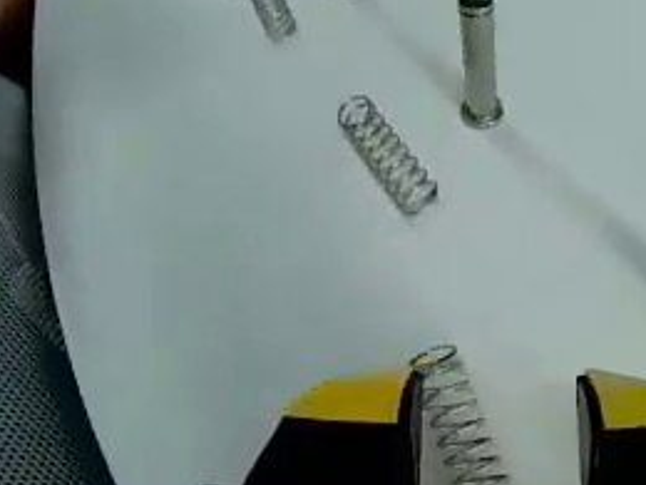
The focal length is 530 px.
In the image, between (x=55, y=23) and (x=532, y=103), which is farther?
(x=55, y=23)

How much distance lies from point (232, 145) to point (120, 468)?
142 mm

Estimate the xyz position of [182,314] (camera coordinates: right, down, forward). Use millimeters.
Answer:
(-54, 28, 194)

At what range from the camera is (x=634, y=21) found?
0.209 m

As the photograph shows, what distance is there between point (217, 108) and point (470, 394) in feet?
0.566

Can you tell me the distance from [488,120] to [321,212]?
0.076m

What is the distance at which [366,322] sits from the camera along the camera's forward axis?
0.568 ft

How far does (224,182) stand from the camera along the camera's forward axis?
0.723 ft

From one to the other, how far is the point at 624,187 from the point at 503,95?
0.218ft

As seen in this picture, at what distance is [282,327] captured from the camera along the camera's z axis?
0.593 ft

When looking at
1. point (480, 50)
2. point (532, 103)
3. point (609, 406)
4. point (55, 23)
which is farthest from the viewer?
point (55, 23)

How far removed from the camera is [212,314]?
0.625 feet

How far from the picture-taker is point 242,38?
0.884ft

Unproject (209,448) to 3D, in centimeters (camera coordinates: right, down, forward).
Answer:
(-4.1, 6.9, 16.6)

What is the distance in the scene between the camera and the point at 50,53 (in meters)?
0.326

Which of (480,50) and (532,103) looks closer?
(480,50)

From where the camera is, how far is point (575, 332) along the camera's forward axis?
0.494 ft

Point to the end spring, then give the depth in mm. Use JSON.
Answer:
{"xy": [458, 451], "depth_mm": 144}
